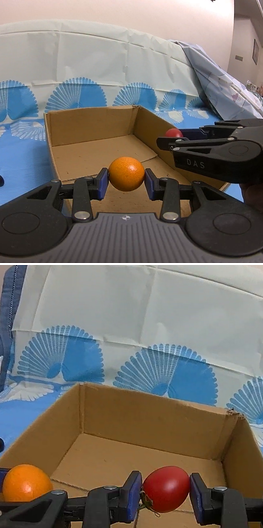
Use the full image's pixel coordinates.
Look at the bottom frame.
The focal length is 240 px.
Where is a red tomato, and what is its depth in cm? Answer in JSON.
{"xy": [166, 488], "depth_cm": 13.4}
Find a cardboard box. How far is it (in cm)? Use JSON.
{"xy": [155, 411], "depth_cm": 39.1}
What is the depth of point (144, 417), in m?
0.398
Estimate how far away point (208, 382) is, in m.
0.606
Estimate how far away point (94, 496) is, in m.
0.095
